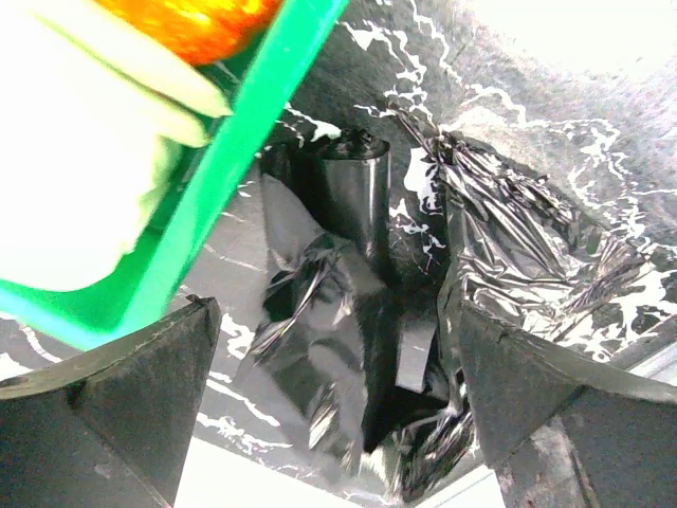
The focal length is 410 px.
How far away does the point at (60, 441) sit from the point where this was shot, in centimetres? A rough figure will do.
7 cm

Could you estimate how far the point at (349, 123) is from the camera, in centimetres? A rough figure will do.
16 cm

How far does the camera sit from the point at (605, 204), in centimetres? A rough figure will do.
18 cm

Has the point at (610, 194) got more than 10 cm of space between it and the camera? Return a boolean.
True

